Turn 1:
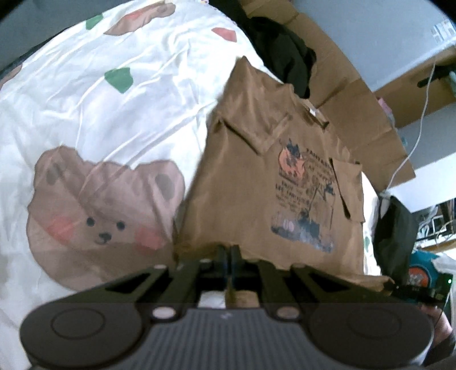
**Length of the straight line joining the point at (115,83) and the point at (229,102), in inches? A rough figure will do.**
Approximately 8 inches

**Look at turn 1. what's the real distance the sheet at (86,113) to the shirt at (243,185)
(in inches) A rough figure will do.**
Approximately 11 inches

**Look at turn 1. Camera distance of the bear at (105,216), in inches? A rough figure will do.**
Approximately 9 inches

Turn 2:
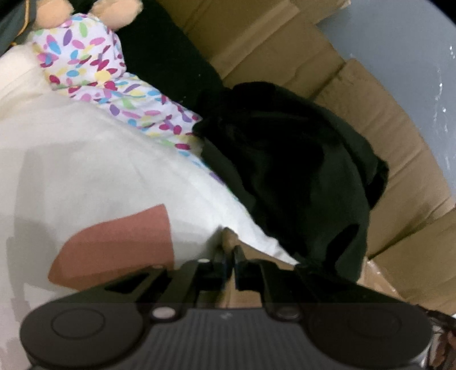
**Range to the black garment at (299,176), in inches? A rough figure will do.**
Approximately 7 inches

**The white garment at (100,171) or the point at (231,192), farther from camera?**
The point at (231,192)

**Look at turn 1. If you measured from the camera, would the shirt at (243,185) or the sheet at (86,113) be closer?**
The sheet

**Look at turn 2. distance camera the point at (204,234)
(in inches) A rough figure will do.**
Approximately 6 inches

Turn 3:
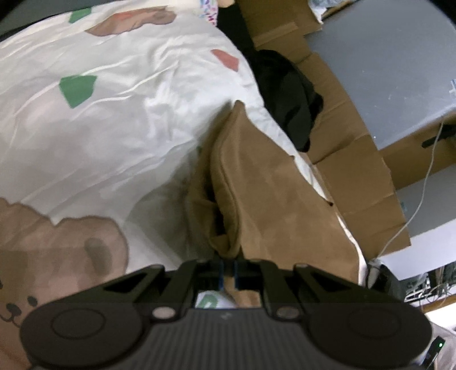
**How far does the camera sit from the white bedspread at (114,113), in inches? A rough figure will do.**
Approximately 8 inches

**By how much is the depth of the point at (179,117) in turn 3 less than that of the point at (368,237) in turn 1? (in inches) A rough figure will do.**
12 inches

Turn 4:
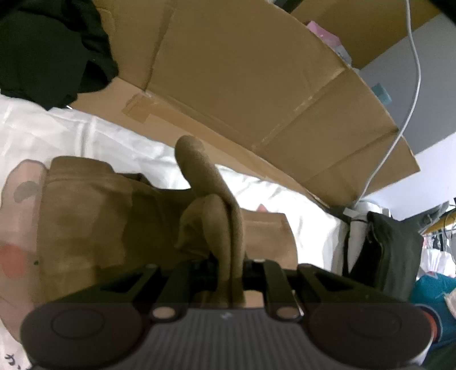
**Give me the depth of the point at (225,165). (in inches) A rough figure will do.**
Approximately 12 inches

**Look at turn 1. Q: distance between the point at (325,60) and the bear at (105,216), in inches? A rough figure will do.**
Approximately 30 inches

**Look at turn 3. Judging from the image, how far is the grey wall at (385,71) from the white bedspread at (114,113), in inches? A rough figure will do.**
Approximately 28 inches

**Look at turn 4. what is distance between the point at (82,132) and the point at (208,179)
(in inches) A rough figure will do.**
Approximately 7 inches

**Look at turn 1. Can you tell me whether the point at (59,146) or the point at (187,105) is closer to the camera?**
The point at (59,146)

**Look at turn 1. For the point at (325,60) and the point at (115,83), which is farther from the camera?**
The point at (325,60)

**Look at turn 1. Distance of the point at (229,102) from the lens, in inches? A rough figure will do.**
Approximately 15 inches

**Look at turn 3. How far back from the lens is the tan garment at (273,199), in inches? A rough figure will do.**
Approximately 13 inches

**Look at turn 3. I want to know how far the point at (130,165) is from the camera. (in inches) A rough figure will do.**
Approximately 8 inches

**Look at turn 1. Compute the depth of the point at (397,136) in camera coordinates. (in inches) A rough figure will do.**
Approximately 21 inches

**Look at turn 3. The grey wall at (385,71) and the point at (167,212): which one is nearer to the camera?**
The point at (167,212)

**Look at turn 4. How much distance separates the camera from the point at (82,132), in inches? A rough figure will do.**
Approximately 8 inches

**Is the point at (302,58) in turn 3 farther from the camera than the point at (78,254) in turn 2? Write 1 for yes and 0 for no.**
1

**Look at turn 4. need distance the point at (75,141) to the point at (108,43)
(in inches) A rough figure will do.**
Approximately 7 inches

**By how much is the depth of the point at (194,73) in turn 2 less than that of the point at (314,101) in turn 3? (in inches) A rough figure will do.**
11 inches

